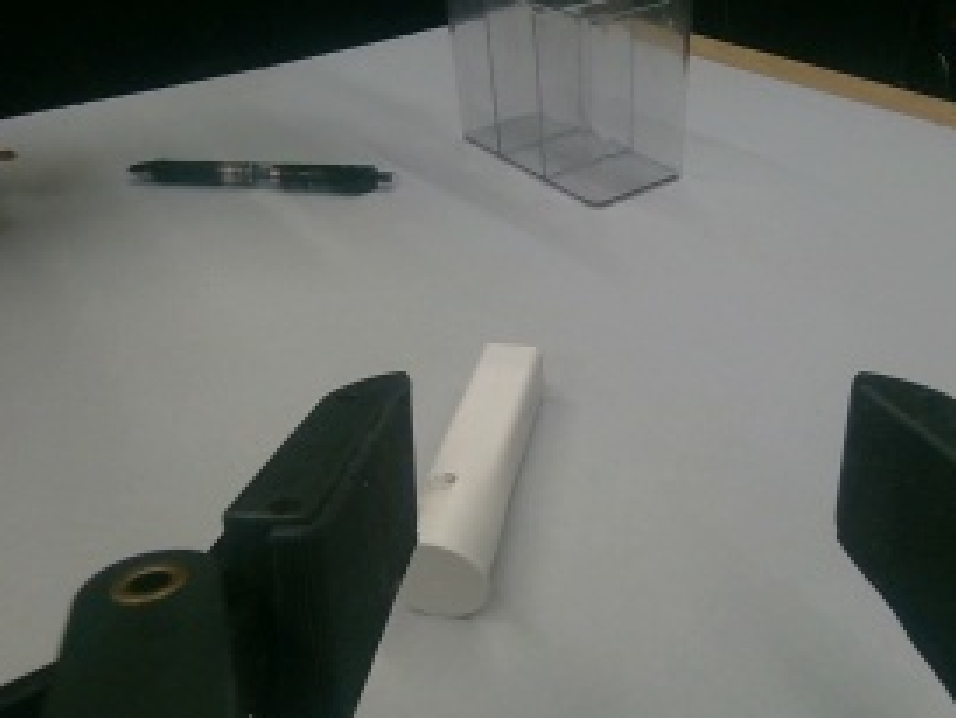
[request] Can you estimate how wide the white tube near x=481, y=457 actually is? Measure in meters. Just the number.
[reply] 0.021
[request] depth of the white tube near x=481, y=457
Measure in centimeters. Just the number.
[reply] 20.2
